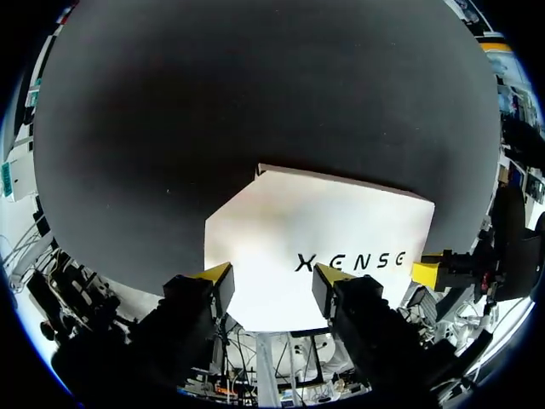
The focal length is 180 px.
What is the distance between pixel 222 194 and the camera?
0.164 meters

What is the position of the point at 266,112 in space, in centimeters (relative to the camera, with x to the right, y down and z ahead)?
(-0.6, -7.5, 14.0)

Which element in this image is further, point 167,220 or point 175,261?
point 175,261

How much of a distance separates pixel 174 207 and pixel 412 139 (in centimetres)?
27.4

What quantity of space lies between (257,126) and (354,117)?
0.298 ft

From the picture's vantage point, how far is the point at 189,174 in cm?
15.4

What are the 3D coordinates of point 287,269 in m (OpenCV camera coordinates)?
(0.010, 0.053, 0.131)

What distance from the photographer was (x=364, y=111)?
142mm

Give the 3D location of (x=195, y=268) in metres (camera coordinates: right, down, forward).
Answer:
(-0.097, 0.085, 0.196)

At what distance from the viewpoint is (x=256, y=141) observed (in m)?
0.148

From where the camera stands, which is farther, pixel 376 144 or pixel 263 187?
pixel 376 144

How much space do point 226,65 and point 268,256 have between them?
0.163m

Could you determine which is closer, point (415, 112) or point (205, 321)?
point (205, 321)

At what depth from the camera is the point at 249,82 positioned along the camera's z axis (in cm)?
12.8

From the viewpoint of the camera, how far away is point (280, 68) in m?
0.125

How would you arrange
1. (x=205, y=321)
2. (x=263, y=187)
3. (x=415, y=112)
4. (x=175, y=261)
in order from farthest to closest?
(x=175, y=261) → (x=415, y=112) → (x=263, y=187) → (x=205, y=321)

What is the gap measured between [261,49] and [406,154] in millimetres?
186

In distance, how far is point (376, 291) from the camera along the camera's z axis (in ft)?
0.230

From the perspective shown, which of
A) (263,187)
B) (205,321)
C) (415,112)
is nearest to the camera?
(205,321)

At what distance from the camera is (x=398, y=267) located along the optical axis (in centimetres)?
14.4

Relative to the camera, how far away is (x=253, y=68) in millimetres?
124

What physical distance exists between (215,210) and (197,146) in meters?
0.063

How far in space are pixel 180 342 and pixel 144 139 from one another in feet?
0.569
